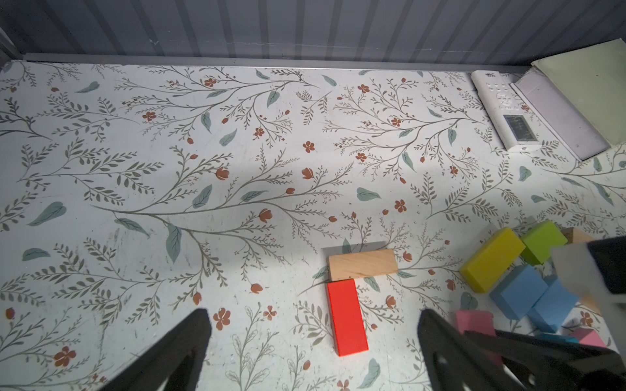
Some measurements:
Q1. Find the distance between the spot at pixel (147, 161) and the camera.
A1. Looks like 0.265 m.

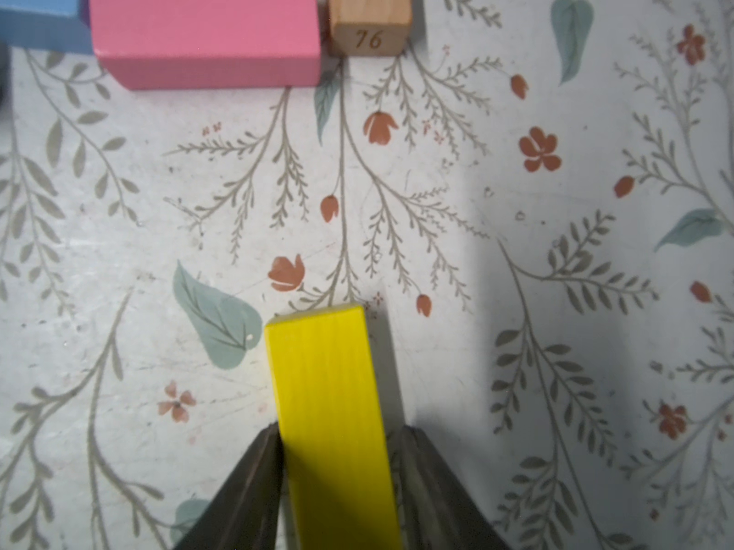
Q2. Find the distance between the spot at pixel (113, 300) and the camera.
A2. Looks like 0.088 m.

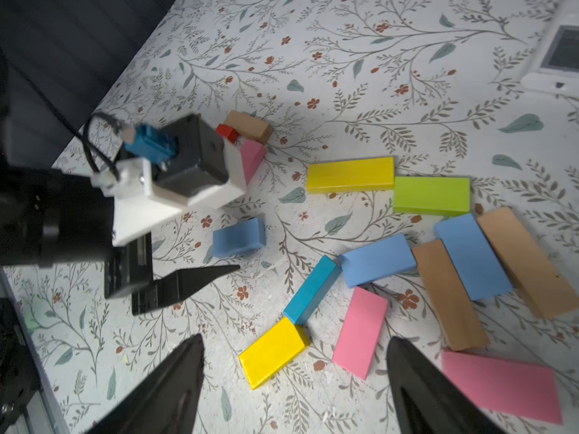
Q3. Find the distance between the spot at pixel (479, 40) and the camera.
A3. Looks like 0.259 m.

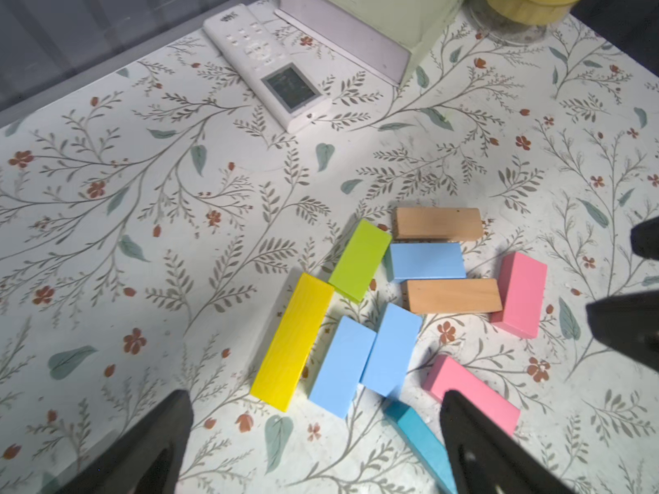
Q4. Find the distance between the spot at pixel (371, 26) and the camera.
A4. Looks like 0.271 m.

